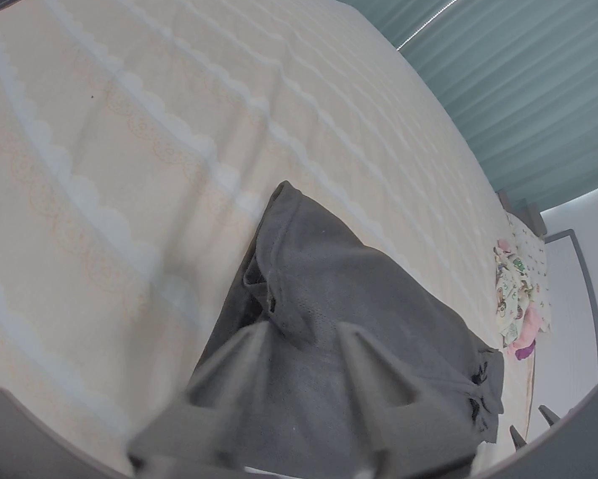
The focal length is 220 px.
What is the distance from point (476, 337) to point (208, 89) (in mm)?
462

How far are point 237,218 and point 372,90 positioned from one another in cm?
37.7

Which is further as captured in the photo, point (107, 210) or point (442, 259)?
point (442, 259)

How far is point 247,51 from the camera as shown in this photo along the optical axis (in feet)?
0.63

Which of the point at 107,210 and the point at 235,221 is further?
the point at 235,221

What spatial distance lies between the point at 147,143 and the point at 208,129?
0.154 ft

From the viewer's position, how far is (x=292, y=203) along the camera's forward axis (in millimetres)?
136

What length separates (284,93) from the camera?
0.667 feet

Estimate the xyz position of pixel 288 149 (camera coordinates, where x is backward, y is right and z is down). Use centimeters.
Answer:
(-18.5, -1.0, -8.0)

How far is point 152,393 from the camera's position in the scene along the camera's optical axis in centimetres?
8.9

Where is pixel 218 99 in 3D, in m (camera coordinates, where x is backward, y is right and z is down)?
(-0.157, -0.069, -0.118)

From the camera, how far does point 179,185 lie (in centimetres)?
12.5

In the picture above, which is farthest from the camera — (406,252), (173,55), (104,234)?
(406,252)

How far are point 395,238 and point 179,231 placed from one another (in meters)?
0.21

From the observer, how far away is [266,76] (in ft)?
0.64

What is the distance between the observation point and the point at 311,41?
283 mm

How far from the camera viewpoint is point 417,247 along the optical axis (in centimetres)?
26.1

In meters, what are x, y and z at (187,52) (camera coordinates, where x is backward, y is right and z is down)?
(-0.149, -0.109, -0.175)

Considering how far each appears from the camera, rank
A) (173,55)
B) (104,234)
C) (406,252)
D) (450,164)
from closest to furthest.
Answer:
(104,234) → (173,55) → (406,252) → (450,164)

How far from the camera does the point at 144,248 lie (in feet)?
0.35

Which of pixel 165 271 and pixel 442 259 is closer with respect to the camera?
pixel 165 271

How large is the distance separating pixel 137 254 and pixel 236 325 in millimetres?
67

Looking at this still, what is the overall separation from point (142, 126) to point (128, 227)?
7.4 cm
